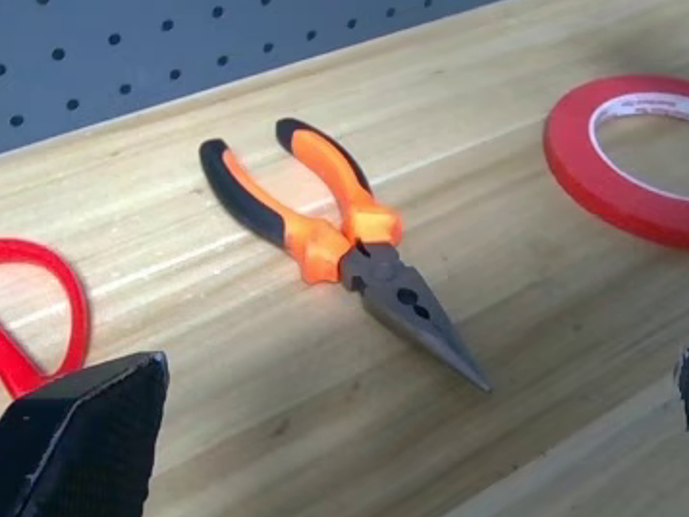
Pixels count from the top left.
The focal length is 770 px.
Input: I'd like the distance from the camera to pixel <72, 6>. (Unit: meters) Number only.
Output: 0.311
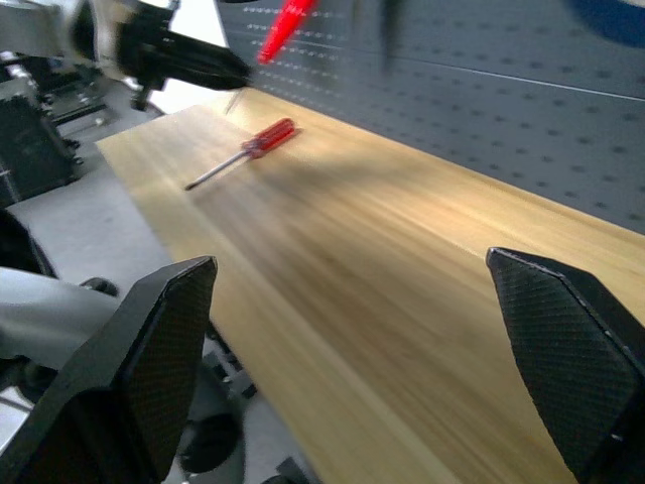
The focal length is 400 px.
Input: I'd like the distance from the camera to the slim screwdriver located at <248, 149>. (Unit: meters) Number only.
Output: 0.511
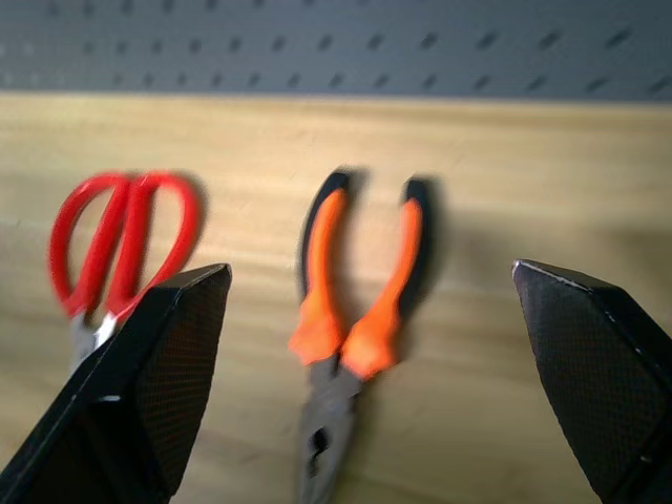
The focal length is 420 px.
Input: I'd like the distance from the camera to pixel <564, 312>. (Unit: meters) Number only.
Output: 0.081
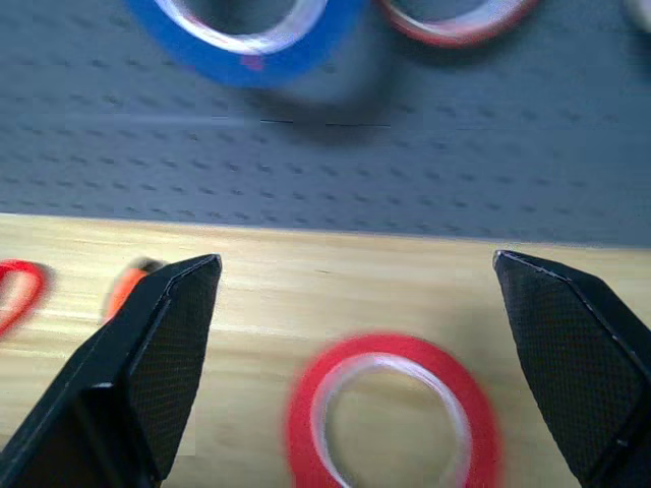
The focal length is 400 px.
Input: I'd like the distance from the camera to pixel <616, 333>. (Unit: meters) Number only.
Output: 0.063
